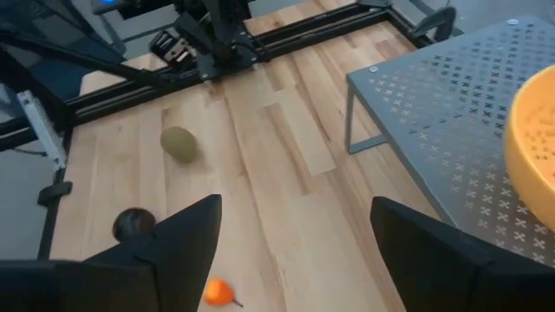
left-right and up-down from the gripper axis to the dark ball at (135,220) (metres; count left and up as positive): 0.206, -0.162
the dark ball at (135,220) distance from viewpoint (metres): 0.390
